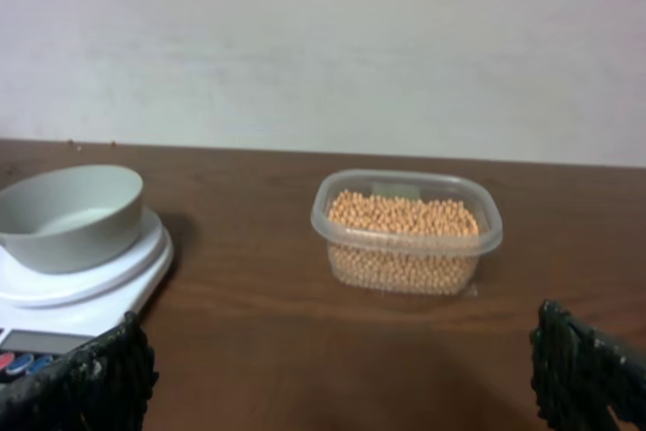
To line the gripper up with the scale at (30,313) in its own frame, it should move 9.2 inches left and 4.7 inches down.
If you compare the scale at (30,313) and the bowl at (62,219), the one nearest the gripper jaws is the scale.
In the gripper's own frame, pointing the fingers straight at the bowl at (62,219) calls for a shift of 10.1 inches left and 3.4 inches down.
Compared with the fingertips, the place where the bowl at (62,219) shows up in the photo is higher.
